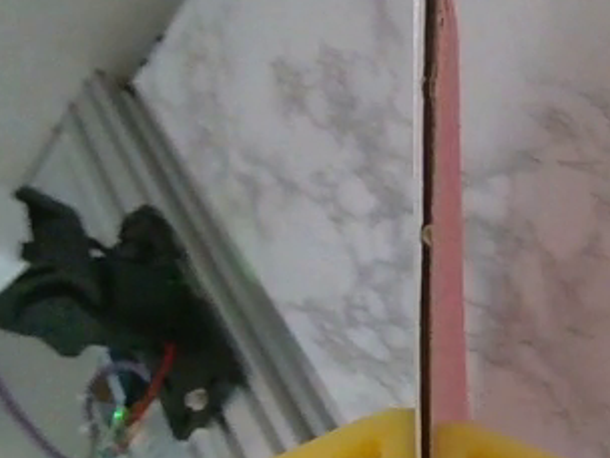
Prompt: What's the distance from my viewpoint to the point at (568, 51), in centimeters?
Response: 42.5cm

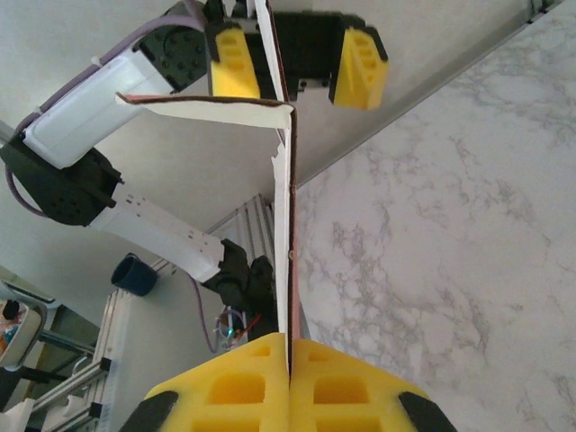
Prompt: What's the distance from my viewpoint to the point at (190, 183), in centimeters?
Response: 84.7cm

